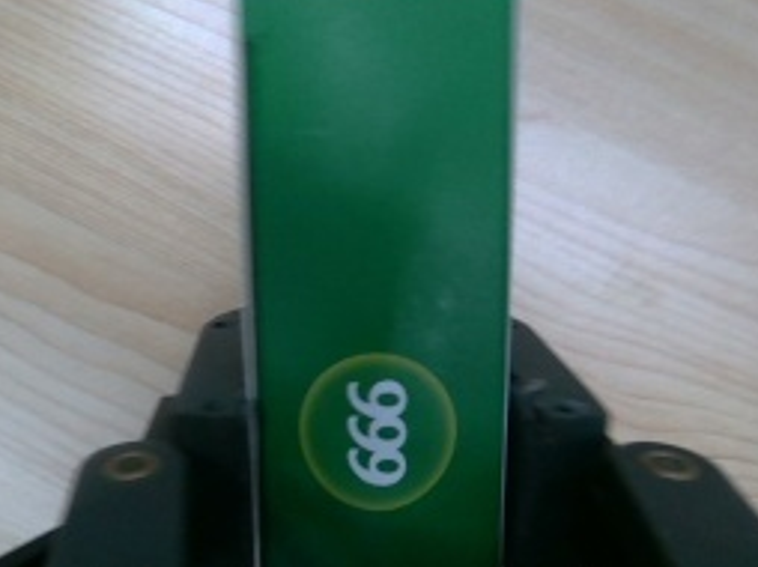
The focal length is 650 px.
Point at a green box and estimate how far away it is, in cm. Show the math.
Location: (377, 49)
Edges: (252, 326), (505, 326)
Apparent size = 505 − 252 = 253 px
True size ≈ 3.0 cm
Distance = focal length × true size / apparent size = 650 × 3.0 / 253 = 7.7 cm
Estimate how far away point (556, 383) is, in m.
0.09
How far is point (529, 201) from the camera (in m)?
0.20
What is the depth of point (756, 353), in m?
0.21
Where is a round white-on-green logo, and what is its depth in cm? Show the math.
Location: (377, 410)
Edges: (323, 375), (432, 484)
Apparent size = √((432 − 323)² + (484 − 375)²) = 154 px
True size ≈ 1.9 cm
Distance = focal length × true size / apparent size = 650 × 1.9 / 154 = 8.0 cm
